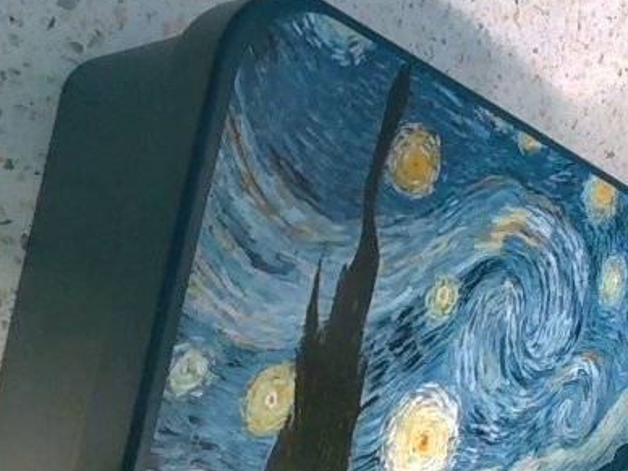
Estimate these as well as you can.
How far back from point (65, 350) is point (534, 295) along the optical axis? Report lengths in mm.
29 mm
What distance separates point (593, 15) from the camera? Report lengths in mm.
282 mm
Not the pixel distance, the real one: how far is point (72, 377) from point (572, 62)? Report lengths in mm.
249 mm
